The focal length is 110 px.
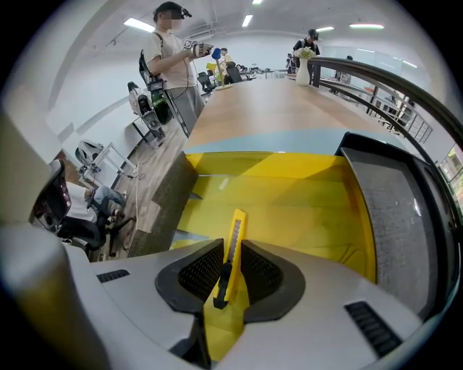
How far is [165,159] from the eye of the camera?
1730 mm

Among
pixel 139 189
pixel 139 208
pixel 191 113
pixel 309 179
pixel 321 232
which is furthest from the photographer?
pixel 139 189

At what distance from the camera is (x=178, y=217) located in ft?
0.46

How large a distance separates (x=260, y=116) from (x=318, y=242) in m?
0.33

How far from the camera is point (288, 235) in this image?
102mm

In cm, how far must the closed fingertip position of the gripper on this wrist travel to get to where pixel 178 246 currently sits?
6.6

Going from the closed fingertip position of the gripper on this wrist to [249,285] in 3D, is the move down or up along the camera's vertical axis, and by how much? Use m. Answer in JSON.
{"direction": "down", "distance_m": 0.040}

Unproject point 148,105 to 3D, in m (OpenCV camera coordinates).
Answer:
(-1.750, -1.715, 1.649)

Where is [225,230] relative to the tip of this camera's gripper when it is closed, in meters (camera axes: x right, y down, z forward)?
(0.000, -0.001, 0.014)

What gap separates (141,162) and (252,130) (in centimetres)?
257.4

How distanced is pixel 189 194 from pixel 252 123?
238 mm

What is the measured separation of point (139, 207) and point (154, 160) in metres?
1.00

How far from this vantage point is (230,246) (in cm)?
10.4

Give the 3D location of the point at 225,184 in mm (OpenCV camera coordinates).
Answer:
(-9, -2, 156)

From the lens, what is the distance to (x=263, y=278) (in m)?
0.07

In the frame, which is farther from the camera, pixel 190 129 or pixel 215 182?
pixel 190 129

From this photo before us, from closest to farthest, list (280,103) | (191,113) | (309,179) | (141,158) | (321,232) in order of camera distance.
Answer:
(321,232) < (309,179) < (280,103) < (191,113) < (141,158)

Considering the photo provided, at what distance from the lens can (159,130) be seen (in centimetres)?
221.3

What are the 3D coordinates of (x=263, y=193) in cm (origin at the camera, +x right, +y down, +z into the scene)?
(4.1, 1.0, 13.5)

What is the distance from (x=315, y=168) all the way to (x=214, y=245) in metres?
0.14

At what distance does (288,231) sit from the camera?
104mm

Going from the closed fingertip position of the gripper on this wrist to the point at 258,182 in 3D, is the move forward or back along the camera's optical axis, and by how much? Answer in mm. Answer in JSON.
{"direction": "forward", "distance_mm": 39}

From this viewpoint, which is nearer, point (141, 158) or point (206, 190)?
point (206, 190)

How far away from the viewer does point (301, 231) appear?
10.1 centimetres

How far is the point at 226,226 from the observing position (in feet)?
0.40

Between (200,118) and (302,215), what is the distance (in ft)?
1.42

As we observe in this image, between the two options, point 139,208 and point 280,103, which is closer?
point 280,103
